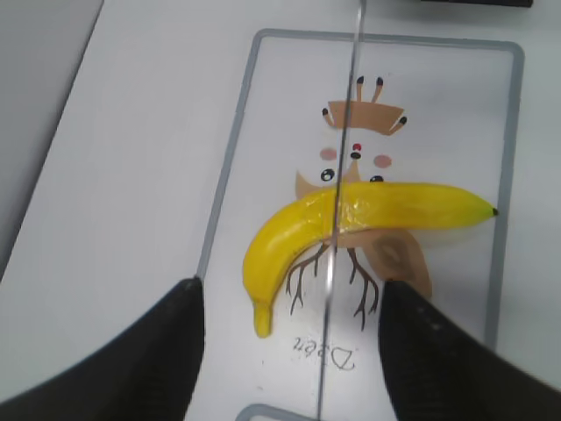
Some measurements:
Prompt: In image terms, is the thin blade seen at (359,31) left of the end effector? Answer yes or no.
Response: no

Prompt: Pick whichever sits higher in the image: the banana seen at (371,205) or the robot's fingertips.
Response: The banana seen at (371,205) is higher in the image.

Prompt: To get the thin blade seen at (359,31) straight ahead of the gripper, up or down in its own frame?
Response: Move the gripper up.

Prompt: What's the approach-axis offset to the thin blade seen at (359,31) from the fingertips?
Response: About 29.4 cm along the axis.

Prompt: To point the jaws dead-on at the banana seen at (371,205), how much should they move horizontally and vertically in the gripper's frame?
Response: Go 5.8 cm right and 3.7 cm down.

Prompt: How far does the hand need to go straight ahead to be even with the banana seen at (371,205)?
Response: Approx. 17.6 cm.

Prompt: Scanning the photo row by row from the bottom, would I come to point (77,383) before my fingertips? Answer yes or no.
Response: Yes.

